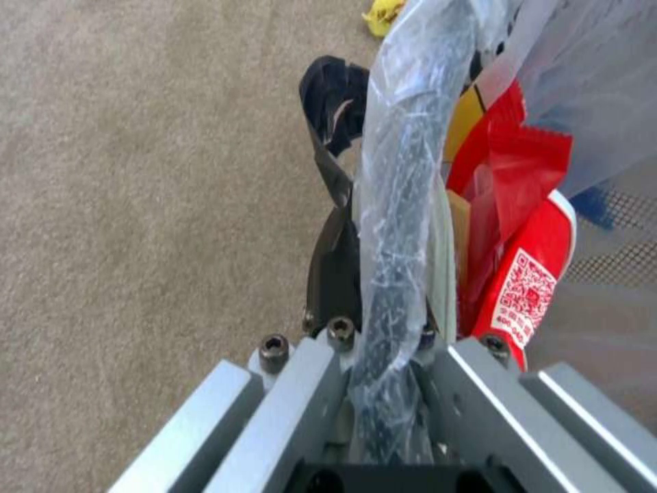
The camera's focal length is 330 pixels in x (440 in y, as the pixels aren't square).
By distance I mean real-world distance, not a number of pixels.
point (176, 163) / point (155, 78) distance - 0.105 m
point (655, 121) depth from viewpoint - 0.175 m
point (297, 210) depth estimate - 0.396 m
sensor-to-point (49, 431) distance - 0.305 m
